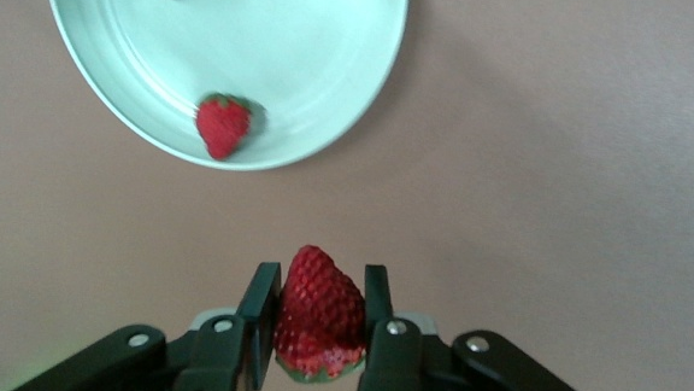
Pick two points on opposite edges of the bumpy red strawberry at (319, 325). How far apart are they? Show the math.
Actual size ≈ 3.8 cm
Edge pixels: (319, 247), (319, 380)
Size in the image = 380 − 247 = 133 px
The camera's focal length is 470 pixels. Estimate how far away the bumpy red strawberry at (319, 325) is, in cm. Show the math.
Distance = focal length × actual size / size in the image = 470 × 3.8 / 133 = 13.4 cm
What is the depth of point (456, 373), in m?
0.11
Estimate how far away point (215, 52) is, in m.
0.27
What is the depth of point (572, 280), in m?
0.27
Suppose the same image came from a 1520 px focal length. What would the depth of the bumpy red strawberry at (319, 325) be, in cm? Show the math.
Distance = focal length × actual size / size in the image = 1520 × 3.8 / 133 = 43.4 cm
